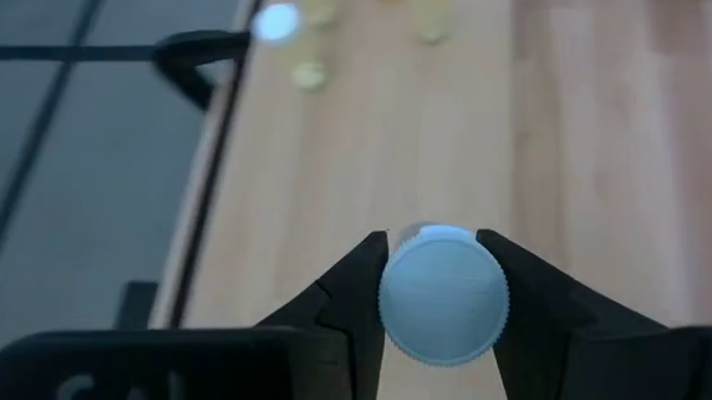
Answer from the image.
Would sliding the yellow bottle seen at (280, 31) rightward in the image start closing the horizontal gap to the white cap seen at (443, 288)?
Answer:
yes
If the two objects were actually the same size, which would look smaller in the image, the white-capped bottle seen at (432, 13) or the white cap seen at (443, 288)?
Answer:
the white-capped bottle
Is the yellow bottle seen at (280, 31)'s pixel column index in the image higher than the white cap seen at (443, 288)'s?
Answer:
no
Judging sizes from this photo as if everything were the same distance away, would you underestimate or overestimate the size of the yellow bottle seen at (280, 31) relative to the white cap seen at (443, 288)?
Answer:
underestimate
